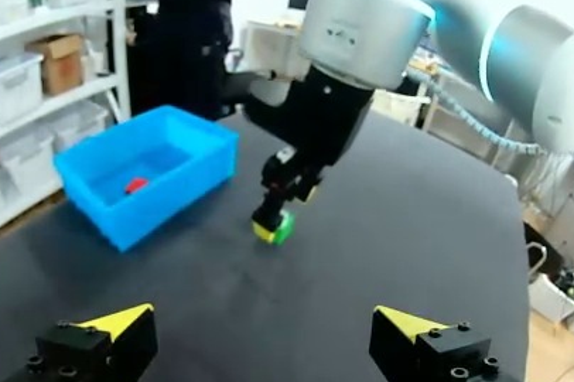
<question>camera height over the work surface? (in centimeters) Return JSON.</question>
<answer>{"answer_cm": 27.7}</answer>
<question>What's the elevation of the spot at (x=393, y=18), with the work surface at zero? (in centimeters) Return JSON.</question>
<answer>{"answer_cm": 27.7}</answer>
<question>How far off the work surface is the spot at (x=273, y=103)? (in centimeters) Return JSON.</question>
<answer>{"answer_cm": 17.6}</answer>
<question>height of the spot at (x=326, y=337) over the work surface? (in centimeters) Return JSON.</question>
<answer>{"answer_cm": 0.0}</answer>
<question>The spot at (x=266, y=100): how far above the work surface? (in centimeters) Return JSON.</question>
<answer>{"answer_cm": 17.7}</answer>
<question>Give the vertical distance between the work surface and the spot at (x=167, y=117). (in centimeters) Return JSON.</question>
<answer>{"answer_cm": 5.3}</answer>
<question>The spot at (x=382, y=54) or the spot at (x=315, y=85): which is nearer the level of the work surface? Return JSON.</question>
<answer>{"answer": "spot at (x=315, y=85)"}</answer>
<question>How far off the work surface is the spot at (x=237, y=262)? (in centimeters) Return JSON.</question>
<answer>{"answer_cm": 0.0}</answer>
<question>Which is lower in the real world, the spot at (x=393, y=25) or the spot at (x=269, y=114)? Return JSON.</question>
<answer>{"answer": "spot at (x=269, y=114)"}</answer>
